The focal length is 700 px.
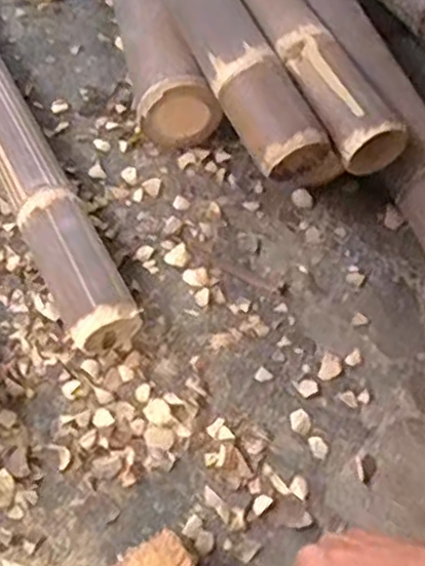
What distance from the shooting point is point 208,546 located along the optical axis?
52.7 cm

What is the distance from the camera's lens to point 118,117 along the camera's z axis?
70.7 centimetres

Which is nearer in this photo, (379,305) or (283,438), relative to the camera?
(283,438)

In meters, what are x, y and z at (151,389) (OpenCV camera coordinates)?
(-0.051, 0.085, 0.577)

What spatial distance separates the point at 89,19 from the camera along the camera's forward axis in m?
0.78

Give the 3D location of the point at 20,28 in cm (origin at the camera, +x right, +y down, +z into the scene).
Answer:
(-21.8, -29.0, 75.7)

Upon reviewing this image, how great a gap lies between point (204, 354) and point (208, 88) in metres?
0.24

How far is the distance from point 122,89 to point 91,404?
344 millimetres

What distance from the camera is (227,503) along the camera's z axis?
0.54m

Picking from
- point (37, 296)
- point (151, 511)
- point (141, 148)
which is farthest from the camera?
point (141, 148)

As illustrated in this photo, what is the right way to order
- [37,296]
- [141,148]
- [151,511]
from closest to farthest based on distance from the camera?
[151,511] < [37,296] < [141,148]

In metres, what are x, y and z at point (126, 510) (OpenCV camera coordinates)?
(-0.065, 0.168, 0.534)

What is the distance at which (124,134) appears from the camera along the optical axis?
696mm

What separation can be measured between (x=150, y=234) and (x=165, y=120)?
10.9 centimetres

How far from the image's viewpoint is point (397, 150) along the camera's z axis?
574 mm

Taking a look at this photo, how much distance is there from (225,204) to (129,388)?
202mm

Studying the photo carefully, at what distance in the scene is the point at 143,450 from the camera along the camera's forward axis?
0.55 metres

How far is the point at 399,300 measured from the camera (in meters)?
0.64

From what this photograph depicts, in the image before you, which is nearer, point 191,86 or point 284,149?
point 284,149

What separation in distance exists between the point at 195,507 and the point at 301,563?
15.8cm

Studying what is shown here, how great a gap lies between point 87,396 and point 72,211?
0.15 meters

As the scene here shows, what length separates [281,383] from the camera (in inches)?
23.31

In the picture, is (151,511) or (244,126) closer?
(151,511)
